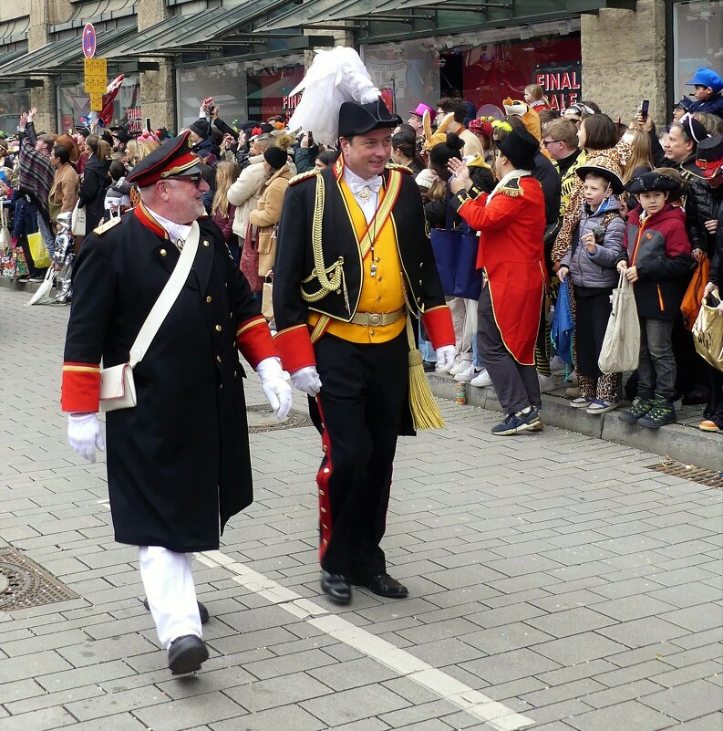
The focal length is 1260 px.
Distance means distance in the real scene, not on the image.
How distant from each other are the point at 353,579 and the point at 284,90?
16308 millimetres

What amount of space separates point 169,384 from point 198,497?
1.46ft

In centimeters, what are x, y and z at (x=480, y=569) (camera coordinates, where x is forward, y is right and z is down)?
(593, 56, 96)

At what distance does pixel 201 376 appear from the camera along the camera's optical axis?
4793 mm

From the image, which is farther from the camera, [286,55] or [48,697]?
[286,55]

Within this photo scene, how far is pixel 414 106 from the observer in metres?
17.7

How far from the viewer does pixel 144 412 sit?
4.72 metres

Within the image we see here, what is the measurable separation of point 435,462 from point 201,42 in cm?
1544

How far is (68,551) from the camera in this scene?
20.5ft

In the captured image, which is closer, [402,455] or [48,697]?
[48,697]

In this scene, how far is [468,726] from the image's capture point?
4.27 metres

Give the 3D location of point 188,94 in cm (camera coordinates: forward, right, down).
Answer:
(2442, -336, -525)

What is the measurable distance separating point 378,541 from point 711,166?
3556 millimetres

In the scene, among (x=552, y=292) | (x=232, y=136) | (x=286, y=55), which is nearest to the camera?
(x=552, y=292)

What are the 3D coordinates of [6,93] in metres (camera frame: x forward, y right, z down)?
(32.84, -9.25, -7.09)

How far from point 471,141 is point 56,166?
9.00 meters

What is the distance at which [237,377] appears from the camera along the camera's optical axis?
4980mm

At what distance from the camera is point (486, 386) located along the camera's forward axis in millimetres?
9570

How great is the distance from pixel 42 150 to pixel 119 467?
14.0m

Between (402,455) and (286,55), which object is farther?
(286,55)

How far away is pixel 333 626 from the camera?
5195 mm

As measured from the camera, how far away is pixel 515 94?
15.6 metres

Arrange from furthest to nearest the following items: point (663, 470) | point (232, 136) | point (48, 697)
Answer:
point (232, 136) → point (663, 470) → point (48, 697)
